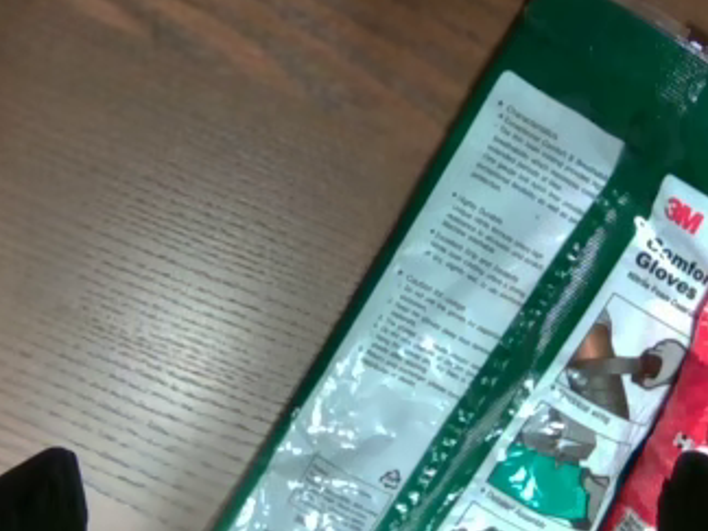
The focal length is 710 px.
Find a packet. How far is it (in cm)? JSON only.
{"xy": [628, 173], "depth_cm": 25.1}
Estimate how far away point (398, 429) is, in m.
0.27
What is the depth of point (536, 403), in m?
0.26
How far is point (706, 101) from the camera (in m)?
0.25
